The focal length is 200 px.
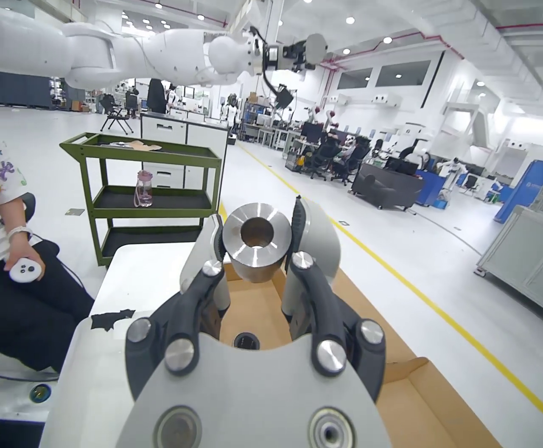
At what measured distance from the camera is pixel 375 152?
11.255 feet

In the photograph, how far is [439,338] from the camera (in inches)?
47.30

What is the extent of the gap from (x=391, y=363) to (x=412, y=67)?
22.931 feet

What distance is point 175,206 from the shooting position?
1.230 metres

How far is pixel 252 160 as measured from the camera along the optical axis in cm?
433.1

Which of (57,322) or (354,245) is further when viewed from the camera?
(354,245)

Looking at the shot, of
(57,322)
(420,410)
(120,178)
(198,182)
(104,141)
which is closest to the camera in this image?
(420,410)

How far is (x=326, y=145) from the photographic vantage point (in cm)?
368.2

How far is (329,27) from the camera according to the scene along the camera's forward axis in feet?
15.818

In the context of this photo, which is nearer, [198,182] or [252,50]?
[252,50]

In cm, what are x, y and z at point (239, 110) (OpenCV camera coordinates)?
(-69.2, -277.5, 526.4)

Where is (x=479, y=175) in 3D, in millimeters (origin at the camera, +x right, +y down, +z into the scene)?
(5509, -1059, 4791)

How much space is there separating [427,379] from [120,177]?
2.886 metres

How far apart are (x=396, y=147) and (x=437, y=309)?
2.420 meters

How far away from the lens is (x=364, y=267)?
1743 mm

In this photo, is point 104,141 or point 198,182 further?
point 198,182

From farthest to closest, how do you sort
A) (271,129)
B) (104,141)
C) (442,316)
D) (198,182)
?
(271,129) → (198,182) → (442,316) → (104,141)

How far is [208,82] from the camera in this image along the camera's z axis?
499 millimetres

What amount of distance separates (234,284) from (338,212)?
7.918 ft

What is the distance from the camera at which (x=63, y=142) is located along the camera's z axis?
0.816 metres

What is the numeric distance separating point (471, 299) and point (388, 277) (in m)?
0.771

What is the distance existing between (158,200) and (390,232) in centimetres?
254.2

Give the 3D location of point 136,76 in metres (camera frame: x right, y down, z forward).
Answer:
(-0.297, -0.324, 0.450)
